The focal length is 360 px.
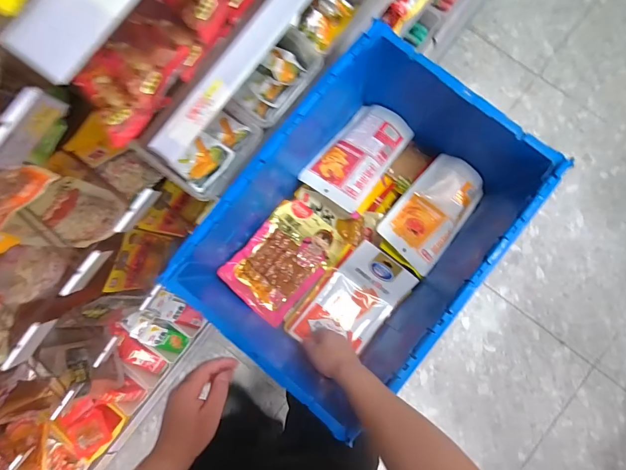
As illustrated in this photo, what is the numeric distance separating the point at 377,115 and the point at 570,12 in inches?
45.59

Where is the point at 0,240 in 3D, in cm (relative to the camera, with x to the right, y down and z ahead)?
(-47.0, 0.9, 53.5)

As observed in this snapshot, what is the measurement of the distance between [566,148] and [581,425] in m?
0.966

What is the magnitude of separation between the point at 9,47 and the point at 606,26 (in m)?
1.843

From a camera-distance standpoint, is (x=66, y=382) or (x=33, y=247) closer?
(x=33, y=247)

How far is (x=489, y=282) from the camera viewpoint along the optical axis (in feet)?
4.229

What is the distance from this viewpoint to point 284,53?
2.078 ft

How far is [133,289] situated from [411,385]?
96.4 cm

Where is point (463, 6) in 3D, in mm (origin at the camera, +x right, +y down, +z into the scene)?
(511, -779, 1214)

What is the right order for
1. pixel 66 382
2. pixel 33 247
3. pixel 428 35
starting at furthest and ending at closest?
pixel 428 35 > pixel 66 382 > pixel 33 247

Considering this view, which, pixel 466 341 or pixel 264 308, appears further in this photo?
pixel 466 341

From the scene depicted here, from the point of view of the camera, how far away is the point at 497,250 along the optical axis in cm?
57.2

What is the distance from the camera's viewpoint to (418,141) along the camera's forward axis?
0.811 metres

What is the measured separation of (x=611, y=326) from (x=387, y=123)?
1.115 meters

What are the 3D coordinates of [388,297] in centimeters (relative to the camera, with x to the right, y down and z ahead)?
(16.4, 13.7, 77.7)

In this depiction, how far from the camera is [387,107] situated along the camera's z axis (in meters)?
0.799

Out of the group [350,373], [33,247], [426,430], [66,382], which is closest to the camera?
[426,430]

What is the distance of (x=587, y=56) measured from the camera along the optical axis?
135.9cm

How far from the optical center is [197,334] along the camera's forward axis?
112.6 cm

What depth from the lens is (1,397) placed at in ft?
2.933

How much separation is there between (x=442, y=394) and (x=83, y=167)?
1256 millimetres

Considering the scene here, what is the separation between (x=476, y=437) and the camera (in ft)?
3.990

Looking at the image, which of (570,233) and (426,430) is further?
(570,233)
